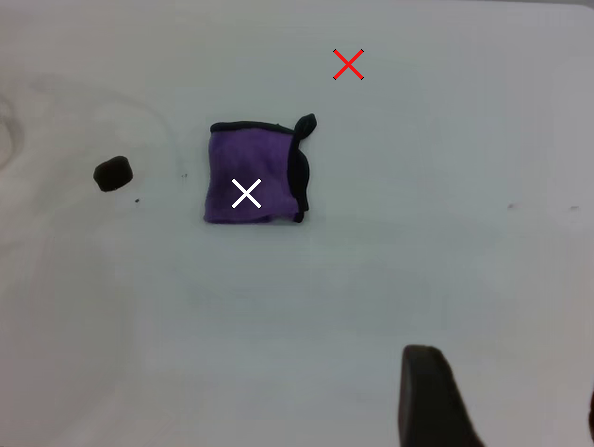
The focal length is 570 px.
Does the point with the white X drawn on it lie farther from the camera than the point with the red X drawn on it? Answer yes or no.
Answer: no
